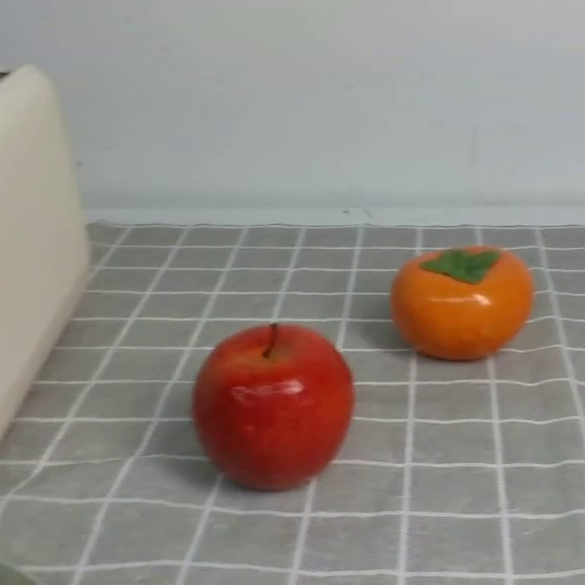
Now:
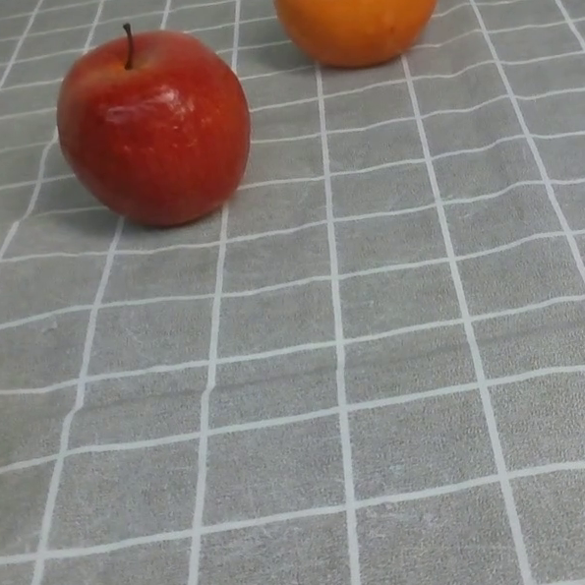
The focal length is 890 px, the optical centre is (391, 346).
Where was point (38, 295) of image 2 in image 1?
[137, 540]
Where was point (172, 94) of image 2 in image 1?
[298, 389]
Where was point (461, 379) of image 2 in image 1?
out of view
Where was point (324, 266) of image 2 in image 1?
[393, 560]
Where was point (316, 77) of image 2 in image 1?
[411, 361]
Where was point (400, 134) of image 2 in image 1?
[478, 435]
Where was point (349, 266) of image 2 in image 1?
[415, 565]
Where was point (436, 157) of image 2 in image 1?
[506, 466]
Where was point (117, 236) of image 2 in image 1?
[215, 491]
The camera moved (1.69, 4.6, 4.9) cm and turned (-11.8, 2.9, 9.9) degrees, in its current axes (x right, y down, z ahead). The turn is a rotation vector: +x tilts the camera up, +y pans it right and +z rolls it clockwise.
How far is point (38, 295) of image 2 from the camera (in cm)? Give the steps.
Same point in image 1: (137, 540)
Lens distortion: small
Without the rotation = (137, 540) rotated by (11.8, -2.9, -9.9) degrees = (117, 400)
Disparity in y = 400 - 295 = 105 px
Pixels from centre = 400 - 346 = 54 px
Depth = (focal length · move down - pixels from centre · move ahead) / disparity = (890 · 4.6 - 54 · 4.9) / 105 = (4094 - 264.6) / 105 = 3829.4 / 105 = 36.5 cm
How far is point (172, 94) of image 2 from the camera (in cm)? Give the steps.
Same point in image 1: (298, 389)
Lens distortion: small
Without the rotation = (298, 389) rotated by (11.8, -2.9, -9.9) degrees = (244, 225)
Disparity in y = 225 - 94 = 131 px
Pixels from centre = 225 - 346 = -121 px
Depth = (focal length · move down - pixels from centre · move ahead) / disparity = (890 · 4.6 - (-121) · 4.9) / 131 = (4094 - (-592.9)) / 131 = 4686.9 / 131 = 35.8 cm
